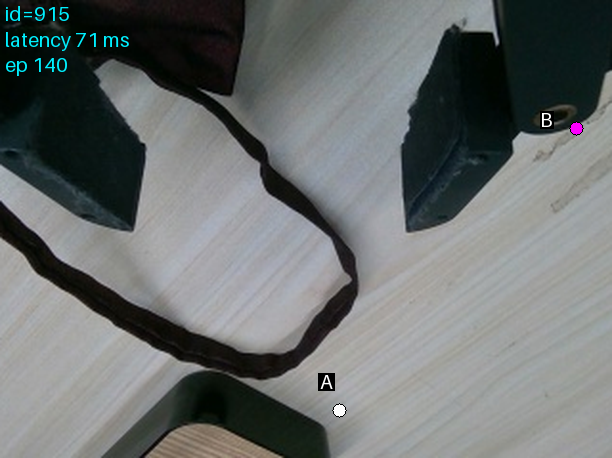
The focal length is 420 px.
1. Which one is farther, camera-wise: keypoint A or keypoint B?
keypoint A
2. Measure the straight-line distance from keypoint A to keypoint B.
0.178m
